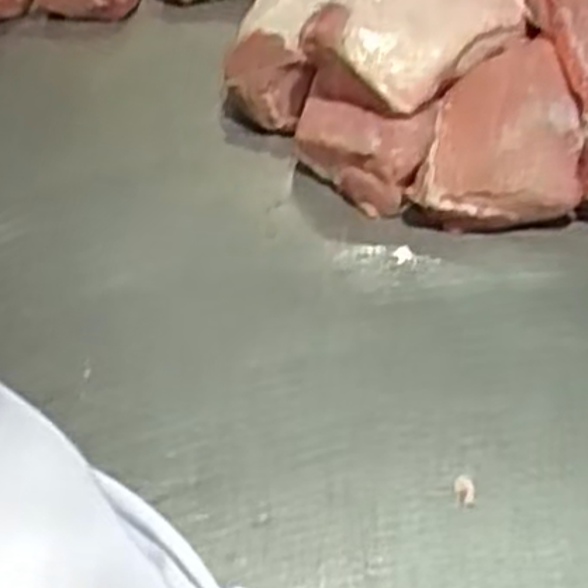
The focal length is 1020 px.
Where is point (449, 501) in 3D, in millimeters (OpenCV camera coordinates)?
(98, 131, 651)

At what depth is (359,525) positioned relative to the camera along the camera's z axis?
2.099ft

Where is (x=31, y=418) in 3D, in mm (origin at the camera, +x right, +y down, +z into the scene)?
(-83, 39, 318)

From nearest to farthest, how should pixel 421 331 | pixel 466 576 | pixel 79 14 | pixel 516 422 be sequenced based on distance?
pixel 466 576 → pixel 516 422 → pixel 421 331 → pixel 79 14

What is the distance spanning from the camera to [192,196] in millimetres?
912

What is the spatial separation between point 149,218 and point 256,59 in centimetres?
21.7

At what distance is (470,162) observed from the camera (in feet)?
2.826

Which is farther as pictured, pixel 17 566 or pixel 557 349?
pixel 557 349

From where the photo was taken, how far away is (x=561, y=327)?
76.8 cm

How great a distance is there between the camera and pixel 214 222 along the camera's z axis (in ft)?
2.904

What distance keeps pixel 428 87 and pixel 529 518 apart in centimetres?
40.7

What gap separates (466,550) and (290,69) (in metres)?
0.514

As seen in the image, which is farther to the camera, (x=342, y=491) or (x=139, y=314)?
(x=139, y=314)

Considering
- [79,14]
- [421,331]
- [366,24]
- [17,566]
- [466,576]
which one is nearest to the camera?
[17,566]

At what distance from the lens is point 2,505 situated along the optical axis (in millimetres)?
290

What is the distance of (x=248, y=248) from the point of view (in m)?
0.858

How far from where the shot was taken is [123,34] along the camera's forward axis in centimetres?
121.0

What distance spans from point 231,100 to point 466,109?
0.232m

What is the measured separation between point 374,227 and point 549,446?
0.896 feet

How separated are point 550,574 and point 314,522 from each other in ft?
0.470

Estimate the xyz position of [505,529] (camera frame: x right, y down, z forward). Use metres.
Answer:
(0.130, 0.145, 0.635)

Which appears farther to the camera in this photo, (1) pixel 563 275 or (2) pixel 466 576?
(1) pixel 563 275

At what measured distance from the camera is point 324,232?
874 millimetres
